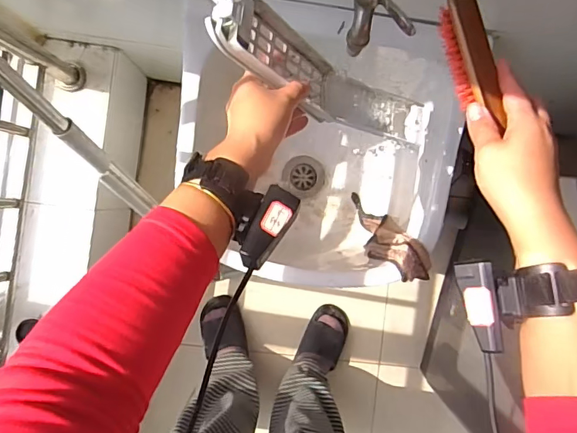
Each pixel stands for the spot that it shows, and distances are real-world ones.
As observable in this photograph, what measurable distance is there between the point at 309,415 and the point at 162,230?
81.2cm

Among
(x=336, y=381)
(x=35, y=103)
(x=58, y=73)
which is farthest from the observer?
(x=336, y=381)

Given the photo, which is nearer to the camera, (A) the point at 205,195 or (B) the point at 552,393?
(B) the point at 552,393

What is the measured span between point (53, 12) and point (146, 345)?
0.908m

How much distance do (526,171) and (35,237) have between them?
98.8 cm

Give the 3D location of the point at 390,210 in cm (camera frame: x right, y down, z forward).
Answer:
(20.4, -1.2, 93.4)

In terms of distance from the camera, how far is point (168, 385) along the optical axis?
4.048ft

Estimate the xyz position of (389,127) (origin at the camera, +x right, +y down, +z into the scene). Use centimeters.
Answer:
(13.1, -11.7, 60.2)

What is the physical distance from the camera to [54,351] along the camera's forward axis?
0.278m

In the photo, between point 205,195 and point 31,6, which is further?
point 31,6

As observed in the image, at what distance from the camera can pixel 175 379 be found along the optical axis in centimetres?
124.1

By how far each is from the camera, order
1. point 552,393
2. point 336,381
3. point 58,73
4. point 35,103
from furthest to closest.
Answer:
1. point 336,381
2. point 58,73
3. point 35,103
4. point 552,393

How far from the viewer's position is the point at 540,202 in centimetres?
33.4

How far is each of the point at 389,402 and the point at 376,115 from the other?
3.199 ft

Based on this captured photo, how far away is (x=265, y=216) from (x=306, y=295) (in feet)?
3.021

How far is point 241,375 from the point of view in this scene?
114.6cm

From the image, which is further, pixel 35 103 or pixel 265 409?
pixel 265 409

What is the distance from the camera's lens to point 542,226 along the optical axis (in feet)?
1.077

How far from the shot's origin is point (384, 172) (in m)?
0.956

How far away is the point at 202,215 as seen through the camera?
0.362m

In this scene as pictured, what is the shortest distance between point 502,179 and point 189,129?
1.602 feet

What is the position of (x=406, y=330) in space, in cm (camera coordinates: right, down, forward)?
(32.5, 31.2, 129.5)

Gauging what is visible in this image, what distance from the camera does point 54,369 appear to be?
273 mm
